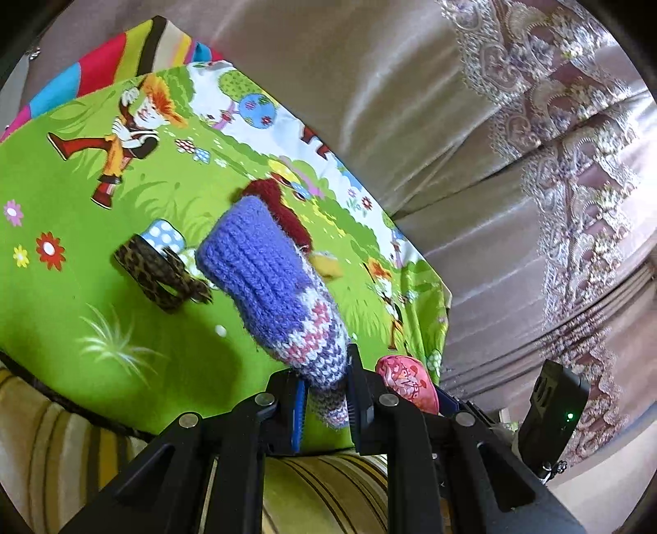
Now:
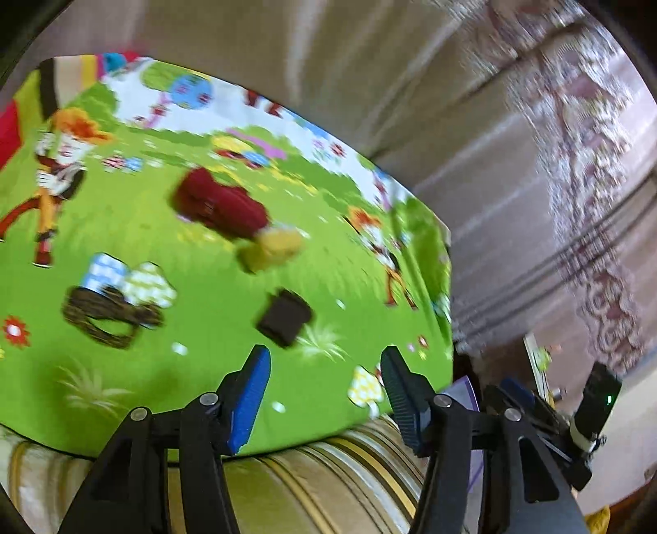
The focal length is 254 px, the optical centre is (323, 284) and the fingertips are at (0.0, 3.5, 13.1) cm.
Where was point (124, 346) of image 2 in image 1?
[168, 310]
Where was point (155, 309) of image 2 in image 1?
[208, 287]
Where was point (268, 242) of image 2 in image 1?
[315, 262]
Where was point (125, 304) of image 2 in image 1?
[185, 273]
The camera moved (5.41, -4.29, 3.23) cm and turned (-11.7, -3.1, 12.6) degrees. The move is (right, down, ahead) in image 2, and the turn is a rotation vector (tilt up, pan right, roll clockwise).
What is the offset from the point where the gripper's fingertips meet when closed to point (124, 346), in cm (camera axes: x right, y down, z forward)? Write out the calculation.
Match in image 1: (168, 310)
Lens distortion: too large to triangulate
Estimated depth: about 16.4 cm
Right of the camera: about -17.2 cm
Down from the camera: about 5.3 cm
Offset = (right, down, depth) - fingertips = (-17.2, 5.3, 16.4) - (0.0, 3.5, 13.1) = (-17.2, 1.8, 3.3) cm
Would the fingertips close on that exact spot? no
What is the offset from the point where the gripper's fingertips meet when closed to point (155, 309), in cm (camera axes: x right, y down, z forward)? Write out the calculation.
Match in image 1: (208, 287)
Lens distortion: too large to triangulate
Estimated depth: about 19.9 cm
Right of the camera: about -15.7 cm
Down from the camera: about 2.4 cm
Offset = (right, down, depth) - fingertips = (-15.7, 2.4, 19.9) - (0.0, 3.5, 13.1) = (-15.7, -1.1, 6.8) cm
Would the fingertips close on that exact spot? no
